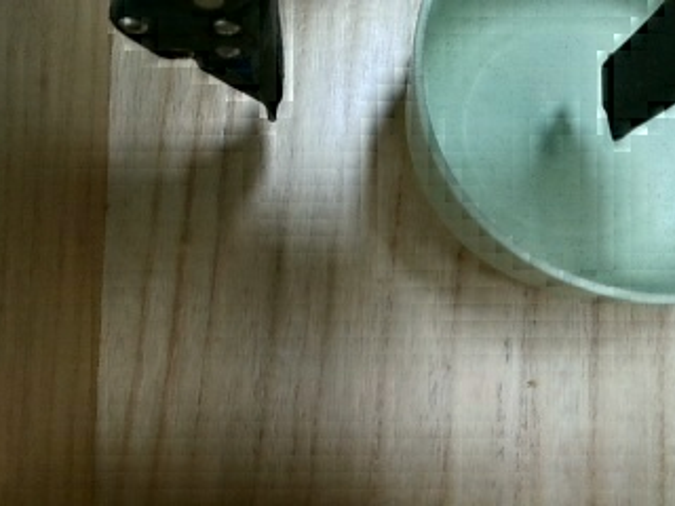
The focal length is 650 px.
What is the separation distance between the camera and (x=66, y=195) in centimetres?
17.0

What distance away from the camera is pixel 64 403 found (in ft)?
0.558

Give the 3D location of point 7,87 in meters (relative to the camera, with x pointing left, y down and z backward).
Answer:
(0.071, -0.035, -0.137)

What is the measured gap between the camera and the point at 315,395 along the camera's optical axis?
0.198 meters

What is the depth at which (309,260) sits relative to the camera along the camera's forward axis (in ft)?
0.666

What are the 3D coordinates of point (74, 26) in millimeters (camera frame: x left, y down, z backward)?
(72, -62, -175)

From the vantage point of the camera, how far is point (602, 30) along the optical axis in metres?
0.213

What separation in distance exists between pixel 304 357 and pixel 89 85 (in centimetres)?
10.3

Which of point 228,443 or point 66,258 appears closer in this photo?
point 66,258

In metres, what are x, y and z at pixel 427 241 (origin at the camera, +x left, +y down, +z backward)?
(-0.028, -0.004, -0.205)

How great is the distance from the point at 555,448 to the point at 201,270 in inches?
4.71

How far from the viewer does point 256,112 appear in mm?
207

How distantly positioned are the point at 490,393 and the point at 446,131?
8.2cm

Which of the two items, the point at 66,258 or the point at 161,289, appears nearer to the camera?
the point at 66,258

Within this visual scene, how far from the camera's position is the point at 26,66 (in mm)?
146

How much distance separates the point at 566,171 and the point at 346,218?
0.230ft

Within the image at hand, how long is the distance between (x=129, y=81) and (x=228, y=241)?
6.1 centimetres

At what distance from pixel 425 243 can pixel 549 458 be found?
7.4 centimetres

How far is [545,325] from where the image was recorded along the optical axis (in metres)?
0.203

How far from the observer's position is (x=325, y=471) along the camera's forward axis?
0.196 meters

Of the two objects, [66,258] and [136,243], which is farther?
[136,243]
